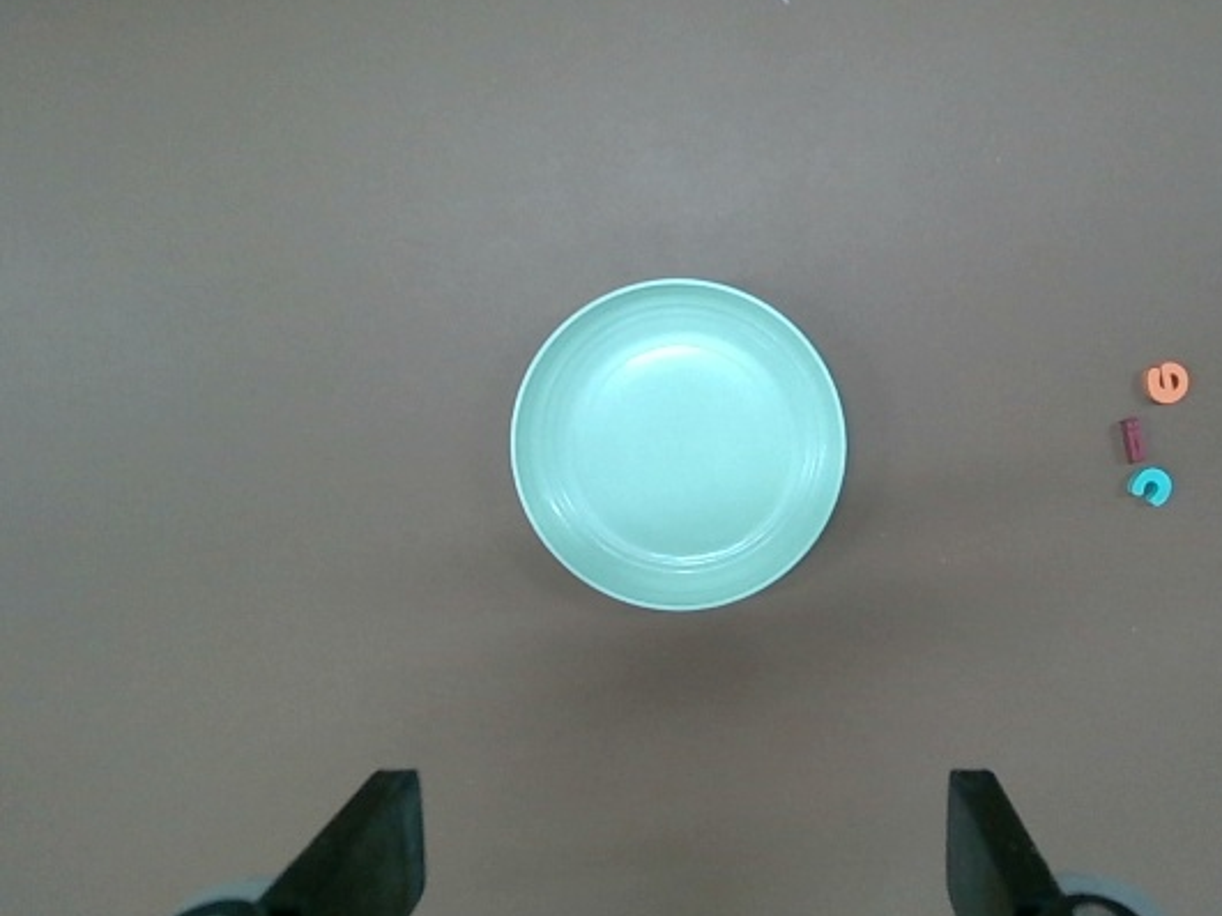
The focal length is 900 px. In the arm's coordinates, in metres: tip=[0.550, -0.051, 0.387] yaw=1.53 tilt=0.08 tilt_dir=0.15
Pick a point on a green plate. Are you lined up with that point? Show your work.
Green plate: at (682, 443)
Spot straight below the gripper: (717, 449)
Gap right in the image ≈ -0.021 m
Gap up in the image ≈ 0.005 m
Image right, in the arm's axes = (cos(yaw), sin(yaw)) = (cos(1.53), sin(1.53)) = (0.041, 0.999)
Image up, in the arm's axes = (-sin(yaw), cos(yaw)) = (-0.999, 0.041)
Move = gap right · image right + gap up · image up = -0.021 · (0.041, 0.999) + 0.005 · (-0.999, 0.041) = (-0.006, -0.021) m
Target = tip + move = (0.550, -0.051) + (-0.006, -0.021) = (0.544, -0.072) m
Distance to move = √((-0.006)² + (-0.021)²) = 0.022 m
Lined up (within 0.02 m)? 0.022 ≥ 0.02, so no
